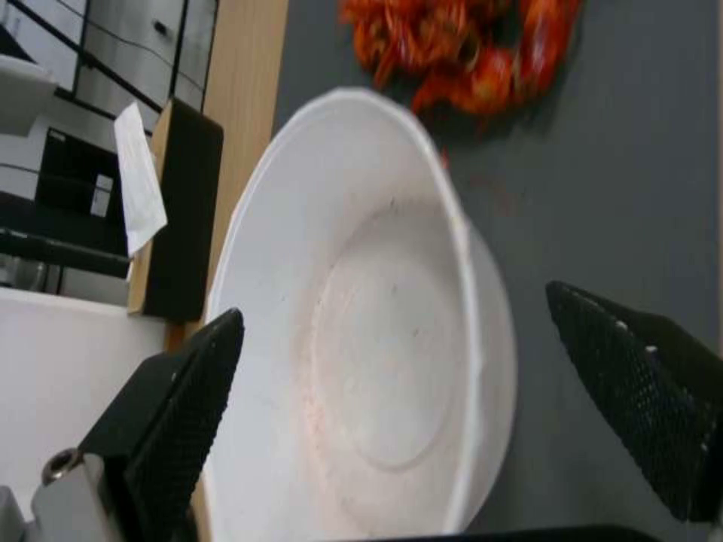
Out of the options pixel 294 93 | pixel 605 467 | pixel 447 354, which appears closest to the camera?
pixel 605 467

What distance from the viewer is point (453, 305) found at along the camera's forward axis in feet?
0.81

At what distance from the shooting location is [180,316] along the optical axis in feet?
1.76

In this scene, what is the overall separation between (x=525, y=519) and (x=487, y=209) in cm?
14.0

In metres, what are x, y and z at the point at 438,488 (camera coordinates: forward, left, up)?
(0.243, -0.051, -0.108)

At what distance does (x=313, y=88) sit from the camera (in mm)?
392

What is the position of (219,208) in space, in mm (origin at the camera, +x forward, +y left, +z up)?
(526, 205, 69)

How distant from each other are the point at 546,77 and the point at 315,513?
290 mm

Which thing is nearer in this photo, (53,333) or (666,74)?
(666,74)

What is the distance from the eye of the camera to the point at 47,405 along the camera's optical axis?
48.5 centimetres

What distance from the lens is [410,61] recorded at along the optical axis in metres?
0.30

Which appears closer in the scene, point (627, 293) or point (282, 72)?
point (627, 293)

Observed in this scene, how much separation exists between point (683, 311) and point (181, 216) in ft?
1.75

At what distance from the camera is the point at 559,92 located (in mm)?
221

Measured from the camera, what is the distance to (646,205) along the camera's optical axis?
184mm

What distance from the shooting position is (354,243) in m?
0.32

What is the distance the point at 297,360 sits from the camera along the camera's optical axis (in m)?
0.34

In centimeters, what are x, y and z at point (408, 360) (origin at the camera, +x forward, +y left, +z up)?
(26.6, -3.4, -4.8)

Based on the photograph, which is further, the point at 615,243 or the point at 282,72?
the point at 282,72

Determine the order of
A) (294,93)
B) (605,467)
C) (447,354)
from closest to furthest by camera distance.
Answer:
(605,467), (447,354), (294,93)

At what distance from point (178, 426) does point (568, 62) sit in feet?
0.82

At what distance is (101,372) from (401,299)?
0.49m

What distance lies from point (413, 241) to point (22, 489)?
22.49 inches
